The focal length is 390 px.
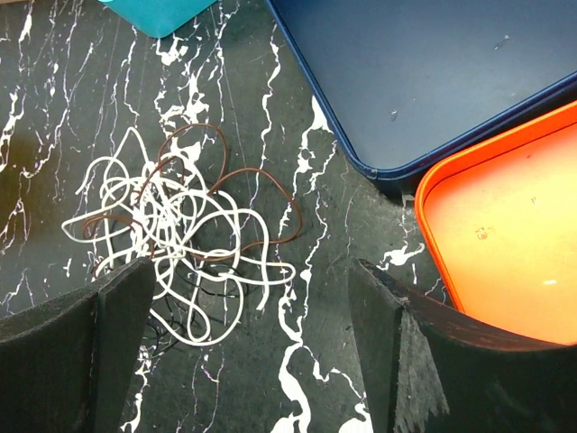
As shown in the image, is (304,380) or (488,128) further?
(304,380)

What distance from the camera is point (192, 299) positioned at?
0.273 meters

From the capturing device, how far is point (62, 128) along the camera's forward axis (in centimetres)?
33.9

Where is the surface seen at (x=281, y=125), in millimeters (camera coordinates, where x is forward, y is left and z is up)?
(259, 5, 60)

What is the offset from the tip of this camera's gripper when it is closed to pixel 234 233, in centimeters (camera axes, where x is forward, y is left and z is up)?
(11.6, 2.1, 0.8)

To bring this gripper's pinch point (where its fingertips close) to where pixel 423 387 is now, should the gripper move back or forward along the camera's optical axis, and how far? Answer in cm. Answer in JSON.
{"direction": "back", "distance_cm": 6.8}

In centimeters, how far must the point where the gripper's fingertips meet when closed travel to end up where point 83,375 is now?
7.1

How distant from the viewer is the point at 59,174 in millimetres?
336

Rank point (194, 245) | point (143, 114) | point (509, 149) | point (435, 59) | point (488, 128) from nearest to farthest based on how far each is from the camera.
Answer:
point (488, 128) → point (509, 149) → point (435, 59) → point (194, 245) → point (143, 114)

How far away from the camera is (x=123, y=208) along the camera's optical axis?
0.304 metres

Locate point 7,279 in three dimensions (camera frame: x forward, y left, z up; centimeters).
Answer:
(35.2, 26.5, -5.9)

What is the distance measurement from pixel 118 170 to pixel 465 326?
0.957 feet

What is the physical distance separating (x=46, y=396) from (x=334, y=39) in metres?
0.240

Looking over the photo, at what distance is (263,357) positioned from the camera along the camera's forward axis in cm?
25.0

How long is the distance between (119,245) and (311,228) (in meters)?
0.160

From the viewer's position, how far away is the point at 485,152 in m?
0.181

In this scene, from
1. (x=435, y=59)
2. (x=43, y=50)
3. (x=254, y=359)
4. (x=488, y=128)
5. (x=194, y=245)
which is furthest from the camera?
(x=43, y=50)

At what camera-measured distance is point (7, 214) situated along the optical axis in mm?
359

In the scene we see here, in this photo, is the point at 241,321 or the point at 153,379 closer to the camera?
the point at 241,321

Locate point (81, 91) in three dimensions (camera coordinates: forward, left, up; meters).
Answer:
(0.334, 0.182, 0.110)

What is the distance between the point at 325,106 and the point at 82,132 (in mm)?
243

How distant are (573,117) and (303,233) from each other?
0.477 feet

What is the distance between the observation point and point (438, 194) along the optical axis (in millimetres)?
218

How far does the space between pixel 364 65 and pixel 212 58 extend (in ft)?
0.373

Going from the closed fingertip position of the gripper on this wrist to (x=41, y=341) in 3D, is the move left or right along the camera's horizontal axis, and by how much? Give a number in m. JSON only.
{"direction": "left", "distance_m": 0.032}

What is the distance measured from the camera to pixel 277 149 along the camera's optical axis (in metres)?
0.258
